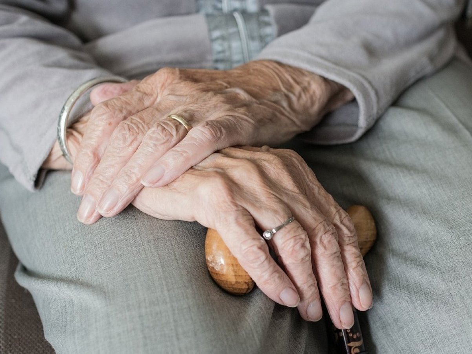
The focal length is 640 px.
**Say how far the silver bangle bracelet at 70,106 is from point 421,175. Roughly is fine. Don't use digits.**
twenty-four centimetres

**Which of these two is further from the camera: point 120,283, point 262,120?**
point 262,120

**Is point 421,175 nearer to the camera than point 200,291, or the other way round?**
point 200,291

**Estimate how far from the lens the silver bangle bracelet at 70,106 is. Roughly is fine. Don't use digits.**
forty-two centimetres

